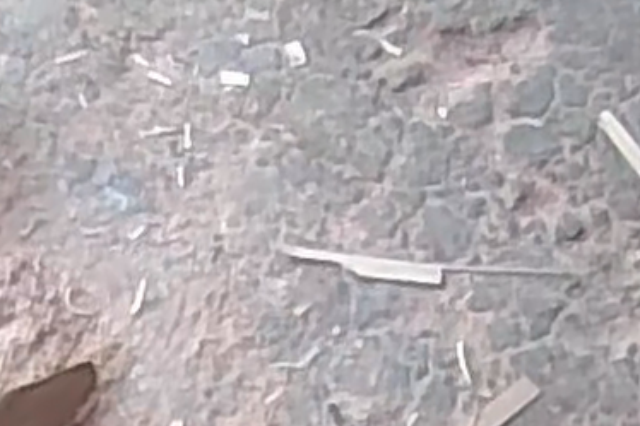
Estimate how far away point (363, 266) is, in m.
1.51
